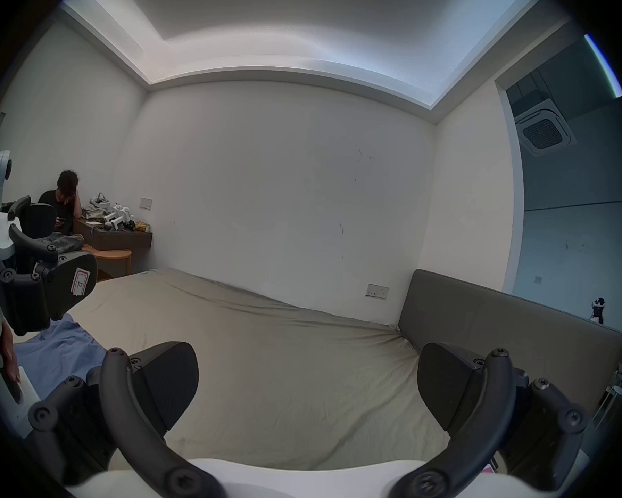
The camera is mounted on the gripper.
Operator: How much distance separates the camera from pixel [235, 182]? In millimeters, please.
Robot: Approx. 1404 millimeters
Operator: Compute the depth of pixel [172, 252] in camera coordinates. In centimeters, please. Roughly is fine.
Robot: Approx. 143 centimeters
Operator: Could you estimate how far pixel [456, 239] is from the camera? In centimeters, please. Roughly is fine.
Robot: Approx. 102 centimeters
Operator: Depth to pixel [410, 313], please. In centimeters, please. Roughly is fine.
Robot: Approx. 127 centimeters
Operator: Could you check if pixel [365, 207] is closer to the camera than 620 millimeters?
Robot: No
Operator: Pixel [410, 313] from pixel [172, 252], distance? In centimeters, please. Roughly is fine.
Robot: Approx. 197 centimeters
